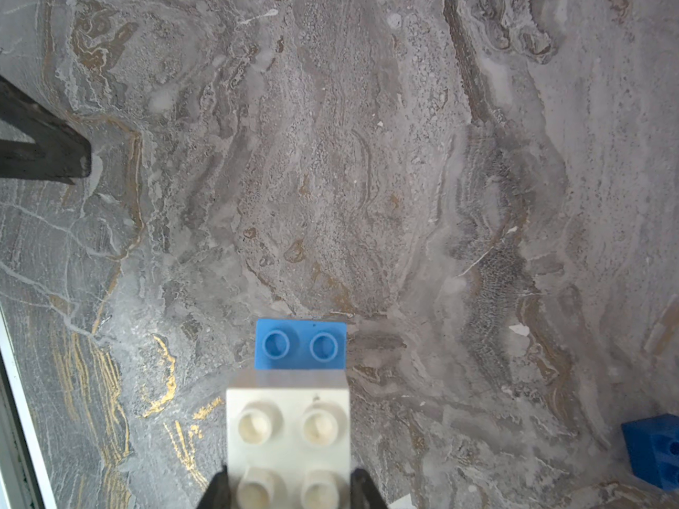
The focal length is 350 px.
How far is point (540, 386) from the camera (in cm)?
23.0
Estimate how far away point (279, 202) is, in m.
0.243
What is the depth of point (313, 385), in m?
0.092
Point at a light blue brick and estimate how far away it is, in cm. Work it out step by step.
Location: (299, 343)
Endpoints: (255, 344), (345, 347)
Size in the image = √((345 - 255)² + (347 - 344)²) = 90 px
Physical size ≈ 2.8 cm
Distance from the camera = focal length × physical size / size in the image = 350 × 2.8 / 90 = 10.9 cm
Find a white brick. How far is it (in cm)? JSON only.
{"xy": [288, 411], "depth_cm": 9.0}
